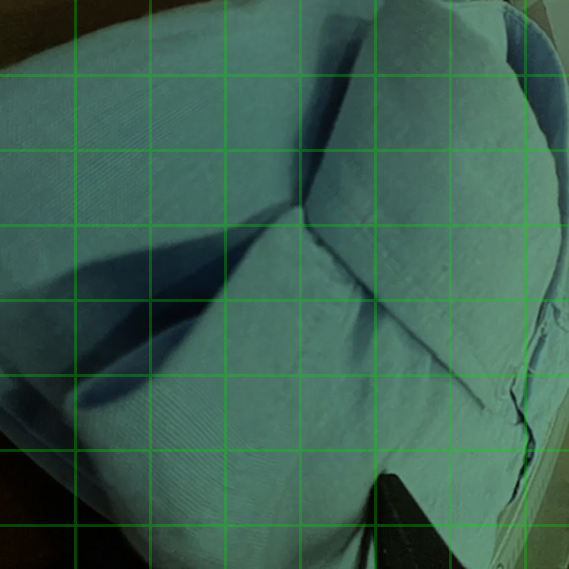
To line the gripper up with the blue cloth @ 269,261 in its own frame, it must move 5 centimetres up.
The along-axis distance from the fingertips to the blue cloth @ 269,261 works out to 1 centimetre.
